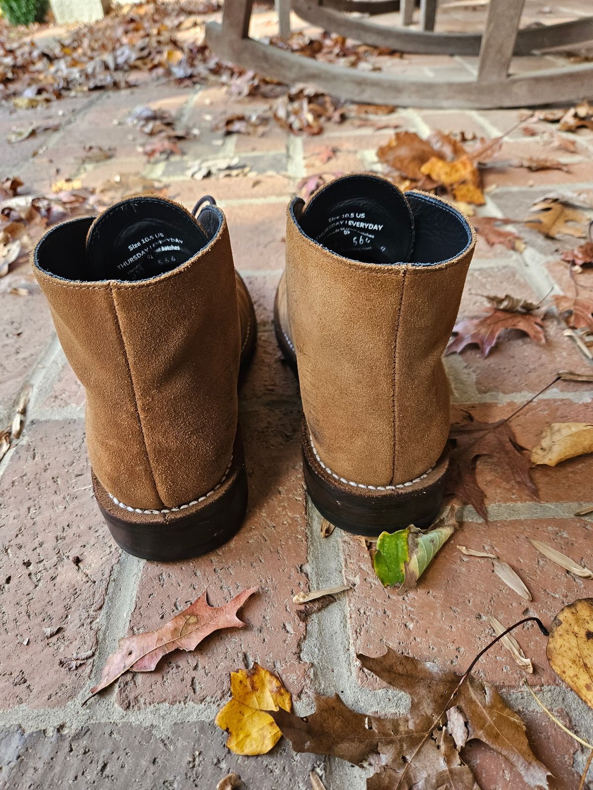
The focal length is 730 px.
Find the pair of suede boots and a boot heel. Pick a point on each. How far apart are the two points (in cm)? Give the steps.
Pair of suede boots: pixel (203, 344), depth ≈ 36.6 cm
Boot heel: pixel (181, 520), depth ≈ 39.3 cm
Difference across the image ≈ 9.4 cm
Depth difference = 39.3 - 36.6 = 2.7 cm
Straight-line distance = sqrt(difference across the image^2 + depth difference^2) = sqrt(9.4^2 + 2.7^2) = 9.8 cm
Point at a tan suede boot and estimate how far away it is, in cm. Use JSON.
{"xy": [155, 367], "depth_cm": 34.8}
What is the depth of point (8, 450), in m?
0.502
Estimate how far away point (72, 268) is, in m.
0.384
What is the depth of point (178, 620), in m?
0.389
